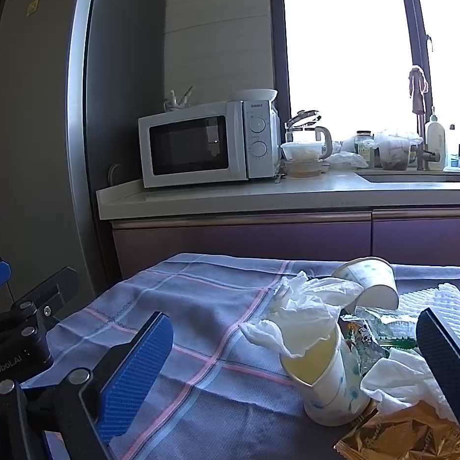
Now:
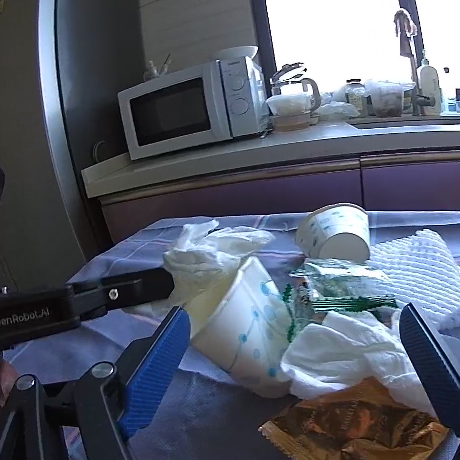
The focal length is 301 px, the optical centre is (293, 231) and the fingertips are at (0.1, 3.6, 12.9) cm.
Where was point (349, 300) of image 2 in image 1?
[401, 340]
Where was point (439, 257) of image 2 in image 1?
[459, 307]
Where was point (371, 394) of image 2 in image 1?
[419, 415]
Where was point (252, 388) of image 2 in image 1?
[317, 418]
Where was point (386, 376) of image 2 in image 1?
[440, 396]
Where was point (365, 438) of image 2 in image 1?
[416, 449]
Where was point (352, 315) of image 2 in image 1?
[408, 352]
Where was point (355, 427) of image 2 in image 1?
[408, 441]
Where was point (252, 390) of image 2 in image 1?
[314, 420]
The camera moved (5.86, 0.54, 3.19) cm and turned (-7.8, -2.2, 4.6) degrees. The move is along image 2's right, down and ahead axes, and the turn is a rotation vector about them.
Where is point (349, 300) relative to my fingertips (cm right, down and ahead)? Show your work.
Match in image 1: (401, 340)
Lens distortion: too large to triangulate
Depth ≈ 17.7 cm
Right of the camera ≈ 3.4 cm
Down from the camera ≈ 4.2 cm
From the fingertips = (right, down, depth) - fingertips = (3.4, 4.2, 17.7) - (0.1, 3.6, 12.9) = (3.3, 0.6, 4.8) cm
Would closing now pinch that exact spot? no
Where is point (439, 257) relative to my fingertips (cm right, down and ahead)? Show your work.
Match in image 1: (459, 307)
Lens distortion: too large to triangulate
Depth ≈ 22.6 cm
Right of the camera ≈ 12.0 cm
Down from the camera ≈ 2.1 cm
From the fingertips = (right, down, depth) - fingertips = (12.0, 2.1, 22.6) - (0.1, 3.6, 12.9) = (11.9, -1.5, 9.7) cm
Would closing now pinch that exact spot? no
